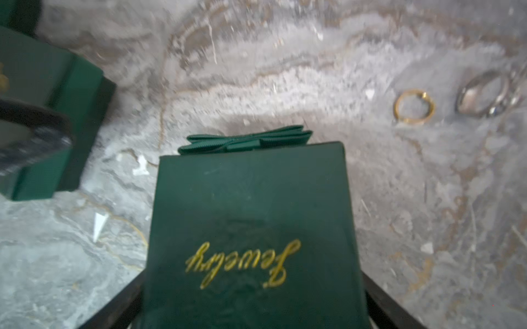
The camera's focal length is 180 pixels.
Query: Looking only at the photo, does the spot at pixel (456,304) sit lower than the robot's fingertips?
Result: yes
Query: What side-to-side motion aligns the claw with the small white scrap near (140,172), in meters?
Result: left by 0.081
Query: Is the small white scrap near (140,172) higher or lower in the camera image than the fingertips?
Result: higher
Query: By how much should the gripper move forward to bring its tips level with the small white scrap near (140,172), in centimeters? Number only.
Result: 5.1
